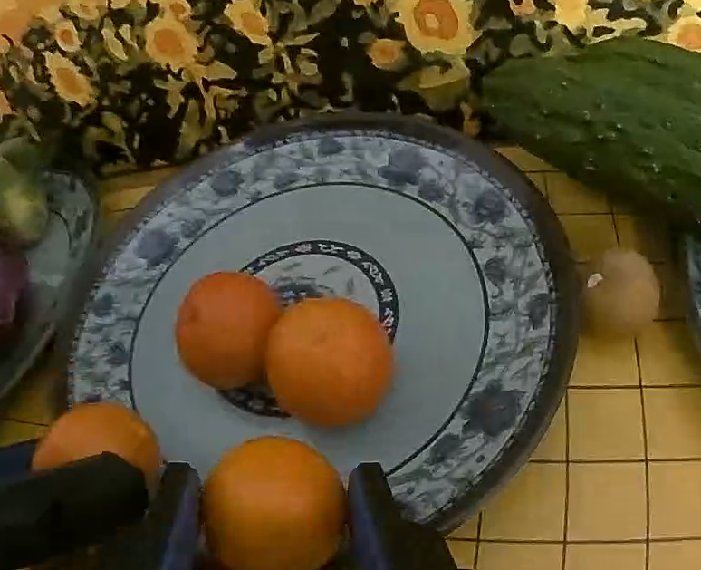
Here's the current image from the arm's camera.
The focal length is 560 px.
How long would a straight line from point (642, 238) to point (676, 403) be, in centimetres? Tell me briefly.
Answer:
The 3D distance between point (642, 238) and point (676, 403) comes to 6.1 cm.
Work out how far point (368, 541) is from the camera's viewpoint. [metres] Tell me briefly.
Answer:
Point (368, 541) is at a depth of 0.090 m.
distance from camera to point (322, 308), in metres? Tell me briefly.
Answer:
The camera sees point (322, 308) at a depth of 0.145 m.
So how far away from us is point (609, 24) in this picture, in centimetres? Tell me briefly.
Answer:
The estimated depth of point (609, 24) from the camera is 17.4 cm.
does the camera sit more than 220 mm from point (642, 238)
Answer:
no
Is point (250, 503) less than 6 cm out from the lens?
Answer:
no
